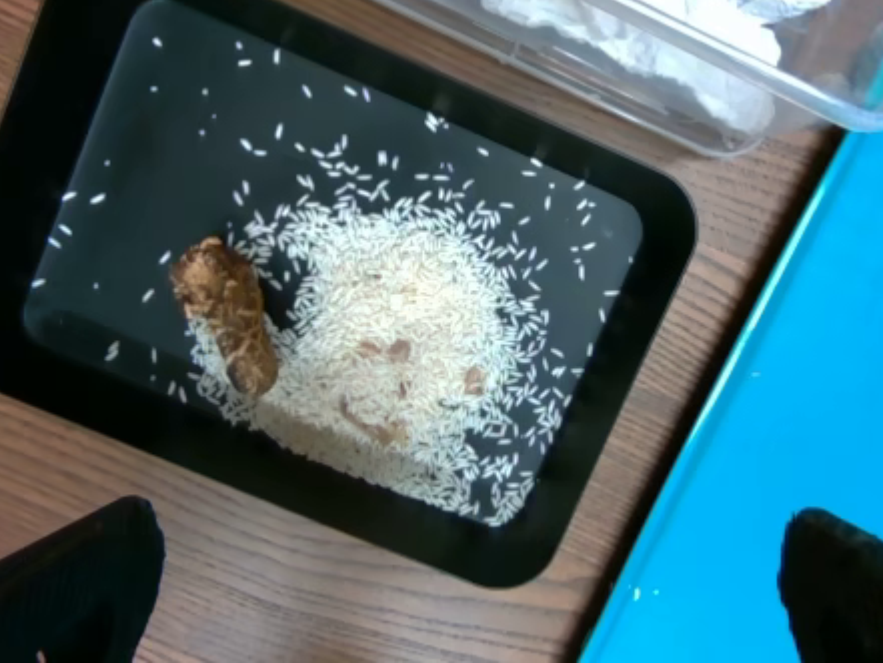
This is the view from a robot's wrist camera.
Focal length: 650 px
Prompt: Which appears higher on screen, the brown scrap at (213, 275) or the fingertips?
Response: the brown scrap at (213, 275)

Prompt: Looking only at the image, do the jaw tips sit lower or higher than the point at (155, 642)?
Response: higher

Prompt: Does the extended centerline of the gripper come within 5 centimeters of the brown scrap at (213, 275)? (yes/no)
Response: no

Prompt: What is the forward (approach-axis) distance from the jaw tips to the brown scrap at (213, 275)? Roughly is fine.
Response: 18 centimeters

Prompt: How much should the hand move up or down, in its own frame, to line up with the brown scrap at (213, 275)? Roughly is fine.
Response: down: 4 centimeters

